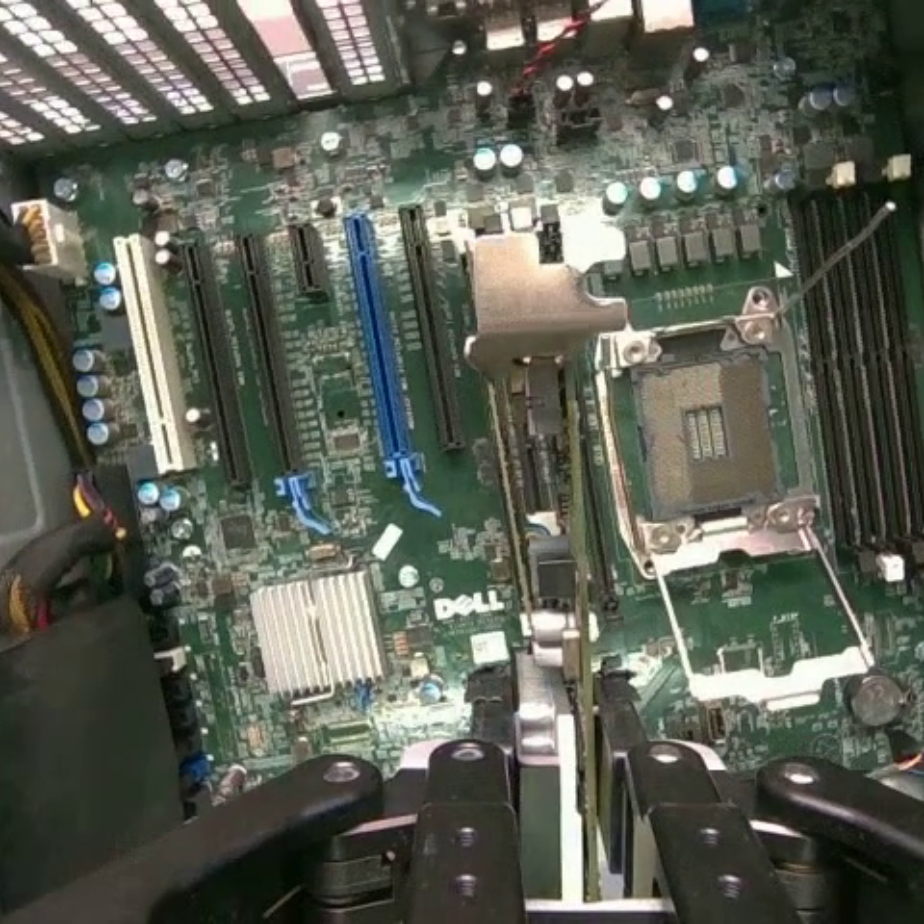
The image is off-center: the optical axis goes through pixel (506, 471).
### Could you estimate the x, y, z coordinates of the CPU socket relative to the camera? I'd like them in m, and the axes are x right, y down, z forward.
[0.074, -0.021, 0.286]

